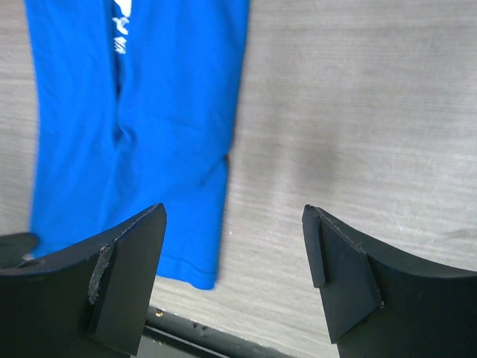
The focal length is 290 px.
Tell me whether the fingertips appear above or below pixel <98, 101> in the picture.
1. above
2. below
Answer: 2
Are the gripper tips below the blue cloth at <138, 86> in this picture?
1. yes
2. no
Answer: 1
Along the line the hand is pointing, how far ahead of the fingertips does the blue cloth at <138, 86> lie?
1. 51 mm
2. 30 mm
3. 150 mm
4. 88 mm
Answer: 3
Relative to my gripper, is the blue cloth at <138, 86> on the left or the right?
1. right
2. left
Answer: 2
